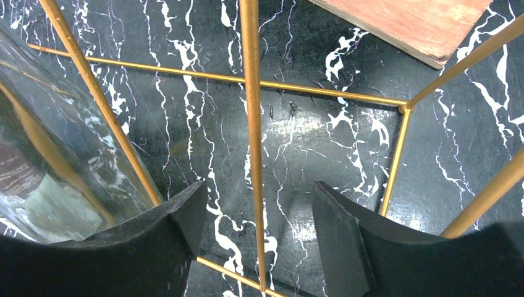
| the brown wooden board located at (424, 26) lateral side relative to the gripper | right |
| the brown wooden board forward distance from tips along the gripper's pointing direction (mm) | 136 |
